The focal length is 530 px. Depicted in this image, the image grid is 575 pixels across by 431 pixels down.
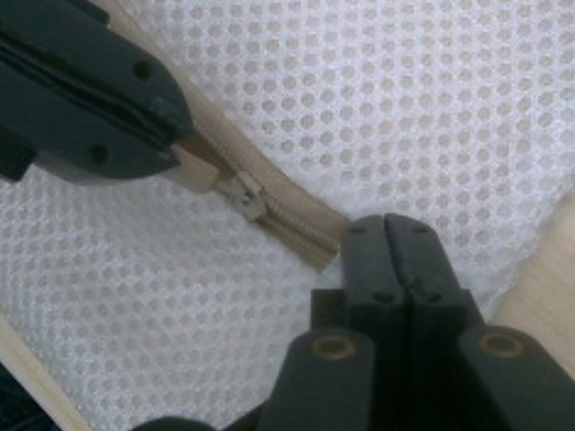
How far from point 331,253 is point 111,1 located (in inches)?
3.05

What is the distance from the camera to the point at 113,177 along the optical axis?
0.285ft

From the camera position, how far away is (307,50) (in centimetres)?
11.4

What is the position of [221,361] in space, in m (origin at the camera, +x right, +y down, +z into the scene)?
(-0.013, 0.030, 0.110)

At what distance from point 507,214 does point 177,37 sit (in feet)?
0.26

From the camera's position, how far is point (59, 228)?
12.5 centimetres

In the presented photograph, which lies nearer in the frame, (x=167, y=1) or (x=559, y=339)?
(x=559, y=339)

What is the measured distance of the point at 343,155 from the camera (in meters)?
0.11

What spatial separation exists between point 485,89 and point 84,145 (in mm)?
74

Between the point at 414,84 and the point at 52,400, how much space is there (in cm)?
11.1

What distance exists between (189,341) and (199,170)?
1.49 inches

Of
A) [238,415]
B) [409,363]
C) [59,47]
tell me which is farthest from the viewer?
[238,415]

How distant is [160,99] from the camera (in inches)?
3.60

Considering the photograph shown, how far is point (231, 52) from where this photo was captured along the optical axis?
4.64 inches

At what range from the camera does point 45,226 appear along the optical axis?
12.6cm

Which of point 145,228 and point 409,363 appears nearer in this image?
point 409,363

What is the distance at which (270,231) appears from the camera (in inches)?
4.44

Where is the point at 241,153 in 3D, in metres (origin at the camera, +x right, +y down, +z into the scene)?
(-0.010, -0.013, 0.114)

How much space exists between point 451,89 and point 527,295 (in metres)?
0.04

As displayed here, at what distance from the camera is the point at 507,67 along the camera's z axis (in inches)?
4.04

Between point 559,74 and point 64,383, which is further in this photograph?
point 64,383

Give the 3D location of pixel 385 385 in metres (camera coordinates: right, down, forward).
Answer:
(0.012, 0.021, 0.063)

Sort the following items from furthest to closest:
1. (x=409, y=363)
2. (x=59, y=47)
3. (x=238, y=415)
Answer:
(x=238, y=415), (x=59, y=47), (x=409, y=363)
